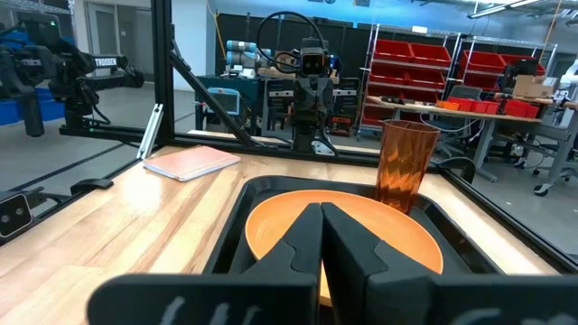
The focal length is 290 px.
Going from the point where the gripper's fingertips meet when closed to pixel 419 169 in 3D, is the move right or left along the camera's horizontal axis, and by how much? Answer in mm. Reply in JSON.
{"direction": "right", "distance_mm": 197}

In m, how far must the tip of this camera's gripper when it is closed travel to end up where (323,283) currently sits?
0.231

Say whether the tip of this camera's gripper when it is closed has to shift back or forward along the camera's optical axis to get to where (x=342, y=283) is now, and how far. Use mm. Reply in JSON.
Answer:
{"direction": "back", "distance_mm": 34}

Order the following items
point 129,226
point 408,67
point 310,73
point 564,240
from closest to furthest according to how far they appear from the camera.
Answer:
point 129,226, point 310,73, point 564,240, point 408,67

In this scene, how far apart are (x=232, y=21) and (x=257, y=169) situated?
14.184 feet

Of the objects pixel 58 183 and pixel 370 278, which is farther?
pixel 58 183

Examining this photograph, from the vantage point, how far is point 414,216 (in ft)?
1.689

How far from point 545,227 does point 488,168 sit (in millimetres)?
1434

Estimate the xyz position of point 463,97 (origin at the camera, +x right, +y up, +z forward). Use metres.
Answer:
(1.976, 0.752, 3.313)

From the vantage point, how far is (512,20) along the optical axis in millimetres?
4286

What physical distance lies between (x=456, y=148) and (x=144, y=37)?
16.481 ft

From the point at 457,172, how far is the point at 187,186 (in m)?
0.655

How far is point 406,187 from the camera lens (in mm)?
481

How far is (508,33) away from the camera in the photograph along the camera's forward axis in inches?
169.85

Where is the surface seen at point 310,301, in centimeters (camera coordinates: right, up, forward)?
(0.2, -1.7, 3.6)

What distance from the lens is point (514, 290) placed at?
35 millimetres

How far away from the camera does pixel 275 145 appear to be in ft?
2.599

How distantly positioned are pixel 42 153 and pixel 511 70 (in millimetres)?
5163

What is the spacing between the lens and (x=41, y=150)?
9.470 ft

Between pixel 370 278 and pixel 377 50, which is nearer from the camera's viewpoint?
pixel 370 278

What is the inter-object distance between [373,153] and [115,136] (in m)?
0.689

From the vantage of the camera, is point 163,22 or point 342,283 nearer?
point 342,283

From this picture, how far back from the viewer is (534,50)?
150.34 inches

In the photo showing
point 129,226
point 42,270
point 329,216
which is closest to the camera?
point 329,216

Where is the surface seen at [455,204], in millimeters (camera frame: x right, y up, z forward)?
(330, -81, 581)

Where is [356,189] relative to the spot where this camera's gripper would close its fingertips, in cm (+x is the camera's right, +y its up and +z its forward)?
(11.6, -3.1, 45.6)

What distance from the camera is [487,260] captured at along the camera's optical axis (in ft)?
1.216
